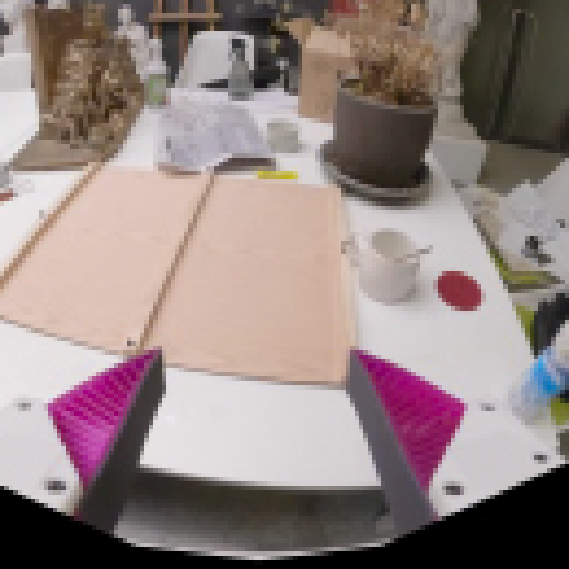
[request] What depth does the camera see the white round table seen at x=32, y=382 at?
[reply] 41.0 cm.
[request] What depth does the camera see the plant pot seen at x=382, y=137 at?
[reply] 69.9 cm.
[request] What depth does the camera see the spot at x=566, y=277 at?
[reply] 104.8 cm.
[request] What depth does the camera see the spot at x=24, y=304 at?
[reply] 49.1 cm.
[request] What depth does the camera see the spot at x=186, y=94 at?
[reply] 115.5 cm.
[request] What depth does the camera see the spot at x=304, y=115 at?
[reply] 107.6 cm.
